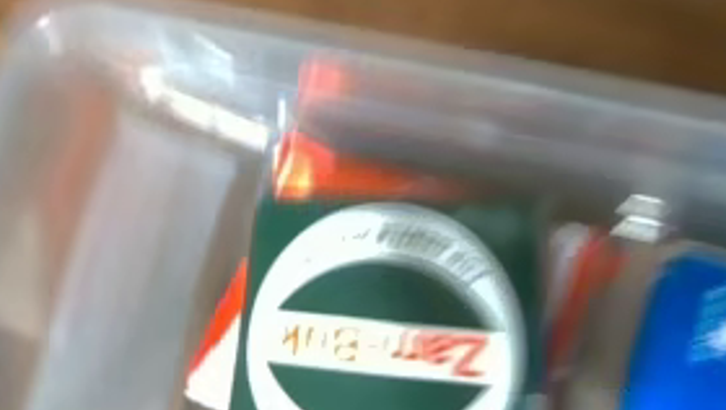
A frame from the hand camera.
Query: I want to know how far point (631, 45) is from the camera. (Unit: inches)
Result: 8.9 inches
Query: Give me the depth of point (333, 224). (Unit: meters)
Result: 0.177 meters
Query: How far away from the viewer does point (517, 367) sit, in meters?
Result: 0.161 meters
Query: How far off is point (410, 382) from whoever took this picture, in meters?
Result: 0.166 meters
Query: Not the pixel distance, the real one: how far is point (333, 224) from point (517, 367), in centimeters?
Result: 4.7 centimeters
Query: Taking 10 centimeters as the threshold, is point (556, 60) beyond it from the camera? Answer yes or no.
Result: yes
